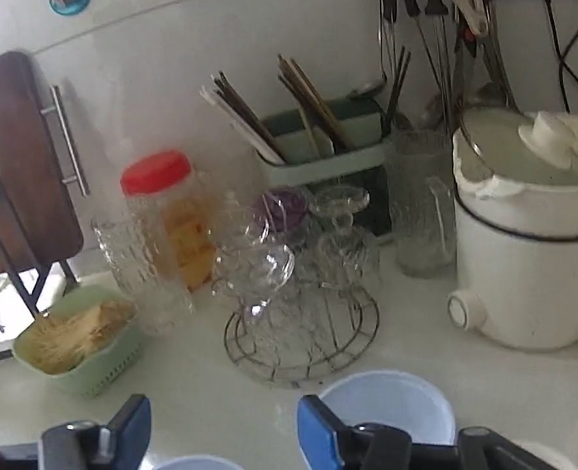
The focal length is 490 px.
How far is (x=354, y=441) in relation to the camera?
9.1cm

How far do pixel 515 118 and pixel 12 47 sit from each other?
0.60 m

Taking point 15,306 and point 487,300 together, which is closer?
point 487,300

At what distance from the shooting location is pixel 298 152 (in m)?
0.59

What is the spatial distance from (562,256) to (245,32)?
1.470 ft

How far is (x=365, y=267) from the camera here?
0.48 meters

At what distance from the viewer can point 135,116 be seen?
1.971 feet

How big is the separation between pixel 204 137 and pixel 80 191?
7.07 inches

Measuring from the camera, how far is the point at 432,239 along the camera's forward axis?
0.52m

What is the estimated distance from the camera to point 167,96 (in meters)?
0.60

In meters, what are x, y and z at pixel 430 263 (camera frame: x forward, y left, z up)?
(0.539, -0.163, -0.029)

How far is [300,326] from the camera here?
411mm

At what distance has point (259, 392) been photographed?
1.477ft

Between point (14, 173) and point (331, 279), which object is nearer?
point (331, 279)

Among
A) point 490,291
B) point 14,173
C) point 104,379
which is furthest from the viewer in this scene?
point 14,173

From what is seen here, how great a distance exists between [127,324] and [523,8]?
2.266ft

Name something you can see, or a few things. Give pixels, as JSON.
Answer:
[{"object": "white bowl", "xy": [564, 460]}]

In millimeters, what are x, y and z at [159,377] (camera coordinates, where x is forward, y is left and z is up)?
(492, 138, -153)
